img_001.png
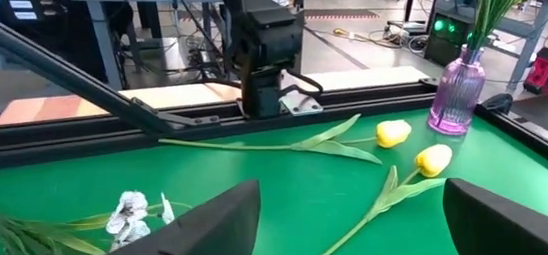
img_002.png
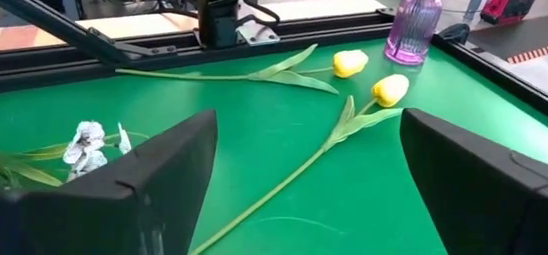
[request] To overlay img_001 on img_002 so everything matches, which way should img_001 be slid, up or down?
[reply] Up.
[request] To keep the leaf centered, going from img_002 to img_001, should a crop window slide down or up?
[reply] Down.
